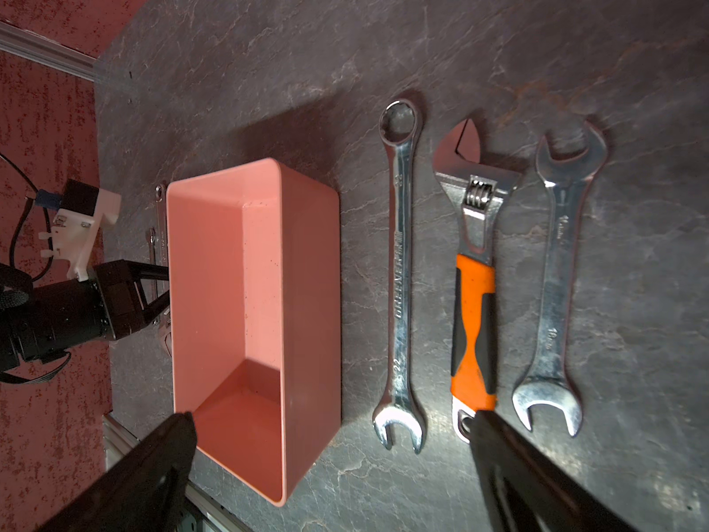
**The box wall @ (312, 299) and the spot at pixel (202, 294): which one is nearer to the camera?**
box wall @ (312, 299)

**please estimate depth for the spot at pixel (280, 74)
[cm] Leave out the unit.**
30.6

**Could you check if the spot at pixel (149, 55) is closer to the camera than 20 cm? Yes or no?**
No

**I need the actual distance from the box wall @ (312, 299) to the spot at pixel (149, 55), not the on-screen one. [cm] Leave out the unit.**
50.1

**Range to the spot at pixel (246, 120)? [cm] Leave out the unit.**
33.6

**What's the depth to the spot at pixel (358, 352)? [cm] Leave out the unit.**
27.5

